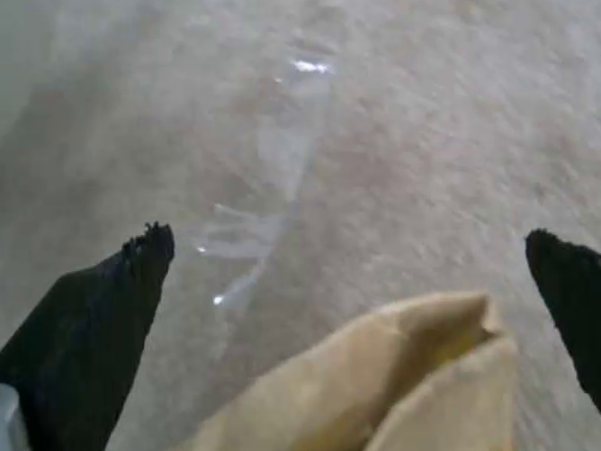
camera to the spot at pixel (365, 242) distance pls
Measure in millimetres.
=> 268 millimetres
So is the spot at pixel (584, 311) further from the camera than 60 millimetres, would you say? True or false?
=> true
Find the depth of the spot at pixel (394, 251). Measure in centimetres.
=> 26.2 centimetres
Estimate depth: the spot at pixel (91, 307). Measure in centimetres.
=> 8.8 centimetres
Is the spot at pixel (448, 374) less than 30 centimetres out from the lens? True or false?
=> true
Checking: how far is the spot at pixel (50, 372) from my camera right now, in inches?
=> 2.9 inches
